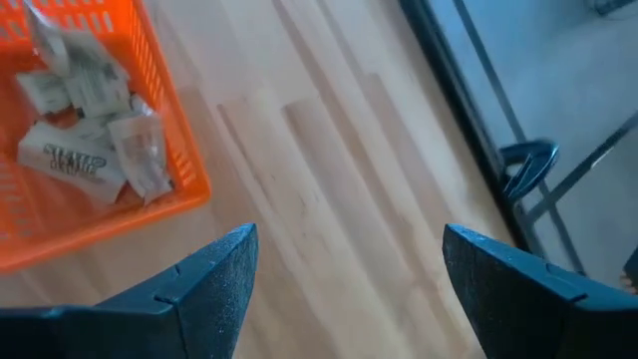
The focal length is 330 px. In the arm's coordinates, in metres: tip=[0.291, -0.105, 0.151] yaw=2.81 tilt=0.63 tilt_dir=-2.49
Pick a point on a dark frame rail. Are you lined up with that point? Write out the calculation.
Dark frame rail: at (452, 90)
Going straight down, the gripper lands at: (259, 232)
Error right in the image ~ 0.203 m
Error up in the image ~ 0.153 m
Image right, in the arm's axes = (cos(yaw), sin(yaw)) = (cos(2.81), sin(2.81)) = (-0.946, 0.326)
Image up, in the arm's axes = (-sin(yaw), cos(yaw)) = (-0.326, -0.946)
Move = error right * image right + error up * image up = 0.203 * (-0.946, 0.326) + 0.153 * (-0.326, -0.946) = (-0.242, -0.079) m
Target = tip + move = (0.291, -0.105) + (-0.242, -0.079) = (0.049, -0.184) m
Distance to move = sqrt((-0.242)**2 + (-0.079)**2) = 0.255 m
Lined up (within 0.02 m)? 0.255 >= 0.02, so no
